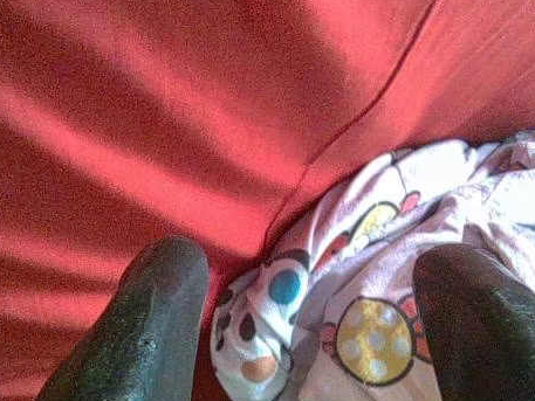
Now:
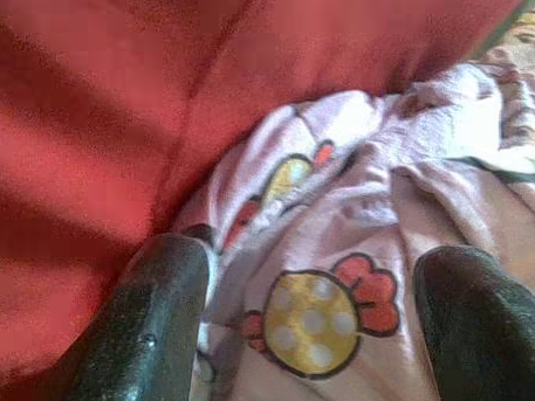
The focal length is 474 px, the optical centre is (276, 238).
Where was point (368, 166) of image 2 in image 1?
[447, 217]
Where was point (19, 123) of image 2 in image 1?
[204, 191]
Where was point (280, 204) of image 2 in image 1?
[366, 238]
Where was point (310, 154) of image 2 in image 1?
[398, 202]
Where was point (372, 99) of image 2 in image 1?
[468, 151]
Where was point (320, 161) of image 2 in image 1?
[405, 208]
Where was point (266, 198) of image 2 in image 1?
[355, 234]
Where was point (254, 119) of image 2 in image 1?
[357, 165]
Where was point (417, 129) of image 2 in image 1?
[500, 189]
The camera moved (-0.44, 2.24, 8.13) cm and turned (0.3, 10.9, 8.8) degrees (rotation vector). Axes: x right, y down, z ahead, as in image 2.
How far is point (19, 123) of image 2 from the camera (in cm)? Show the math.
In image 1: (204, 191)
Lens distortion: small
Without the rotation = (204, 191) rotated by (-0.3, -10.9, -8.8) degrees = (102, 211)
Parallax in y = 211 - 123 = 88 px
Pixels from centre = 211 - 238 = -27 px
Depth = (focal length × move down - pixels from centre × move ahead) / parallax = (474 × 2.24 - (-27) × 8.13) / 88 = (1061.76 - (-219.51)) / 88 = 1281.27 / 88 = 14.6 cm
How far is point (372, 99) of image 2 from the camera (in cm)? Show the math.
In image 1: (468, 151)
Lens distortion: small
Without the rotation = (468, 151) rotated by (-0.3, -10.9, -8.8) degrees = (355, 138)
Parallax in y = 138 - 99 = 39 px
Pixels from centre = 138 - 238 = -100 px
Depth = (focal length × move down - pixels from centre × move ahead) / parallax = (474 × 2.24 - (-100) × 8.13) / 39 = (1061.76 - (-813)) / 39 = 1874.76 / 39 = 48.1 cm
